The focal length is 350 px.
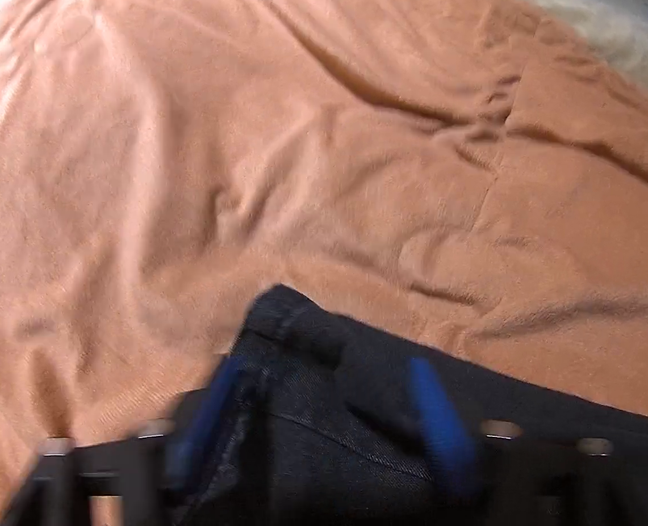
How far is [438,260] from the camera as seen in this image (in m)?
0.156

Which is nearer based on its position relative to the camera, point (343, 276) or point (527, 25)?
point (343, 276)

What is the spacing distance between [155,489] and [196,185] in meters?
0.147

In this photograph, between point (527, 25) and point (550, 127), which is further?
point (527, 25)

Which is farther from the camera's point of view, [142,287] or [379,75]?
[379,75]

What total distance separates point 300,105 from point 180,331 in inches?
5.85

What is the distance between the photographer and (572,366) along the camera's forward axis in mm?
118

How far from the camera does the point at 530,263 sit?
0.481 ft

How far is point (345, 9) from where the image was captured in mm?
248

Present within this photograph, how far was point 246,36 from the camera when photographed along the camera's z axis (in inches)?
8.33

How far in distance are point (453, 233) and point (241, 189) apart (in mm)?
109

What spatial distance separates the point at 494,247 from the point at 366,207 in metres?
0.066

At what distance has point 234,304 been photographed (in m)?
0.157

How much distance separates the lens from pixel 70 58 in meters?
0.155

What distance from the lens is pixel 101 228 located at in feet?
0.498

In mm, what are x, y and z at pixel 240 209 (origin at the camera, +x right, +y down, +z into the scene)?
(-42, -27, 172)

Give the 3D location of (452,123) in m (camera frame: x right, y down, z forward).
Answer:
(0.080, -0.087, 0.196)

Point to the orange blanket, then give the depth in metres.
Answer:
[263,130], 0.189 metres
